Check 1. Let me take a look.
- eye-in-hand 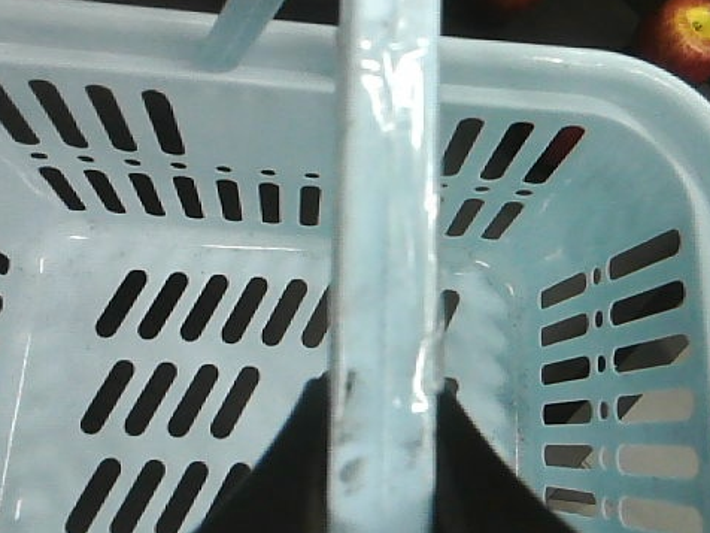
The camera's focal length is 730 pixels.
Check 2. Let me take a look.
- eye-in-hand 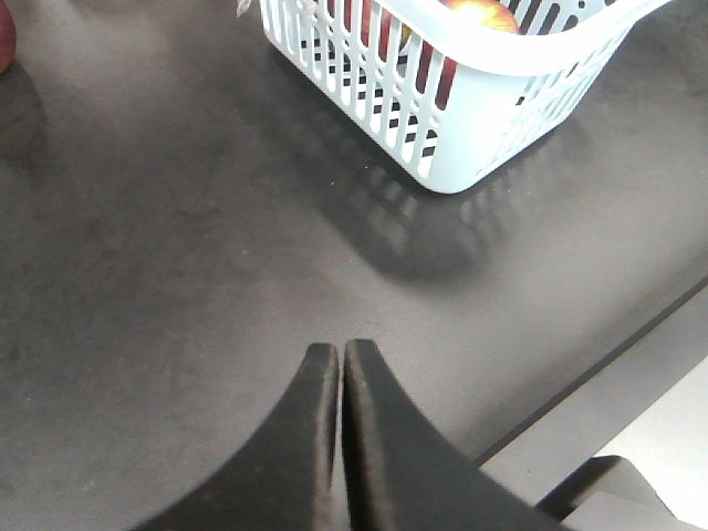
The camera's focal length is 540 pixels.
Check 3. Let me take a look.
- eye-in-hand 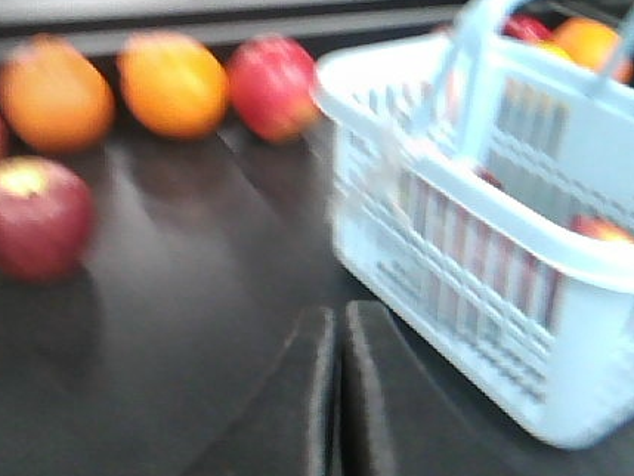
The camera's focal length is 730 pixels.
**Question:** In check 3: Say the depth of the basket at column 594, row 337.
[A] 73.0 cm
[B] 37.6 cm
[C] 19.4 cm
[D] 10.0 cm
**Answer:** B

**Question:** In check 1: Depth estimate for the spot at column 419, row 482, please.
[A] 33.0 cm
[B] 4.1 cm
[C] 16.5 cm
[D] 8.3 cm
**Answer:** D

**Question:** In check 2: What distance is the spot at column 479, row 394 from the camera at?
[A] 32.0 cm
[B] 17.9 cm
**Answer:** A

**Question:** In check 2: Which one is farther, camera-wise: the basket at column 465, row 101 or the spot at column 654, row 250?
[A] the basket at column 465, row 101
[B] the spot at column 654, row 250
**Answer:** B

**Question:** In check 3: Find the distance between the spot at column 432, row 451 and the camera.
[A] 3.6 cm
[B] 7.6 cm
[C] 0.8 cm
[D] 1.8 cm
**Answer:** B

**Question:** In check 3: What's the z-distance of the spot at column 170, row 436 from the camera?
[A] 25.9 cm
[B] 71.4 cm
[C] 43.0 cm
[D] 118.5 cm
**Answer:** C

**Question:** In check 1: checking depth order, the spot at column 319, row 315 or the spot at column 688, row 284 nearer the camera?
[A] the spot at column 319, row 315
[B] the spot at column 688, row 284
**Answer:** B

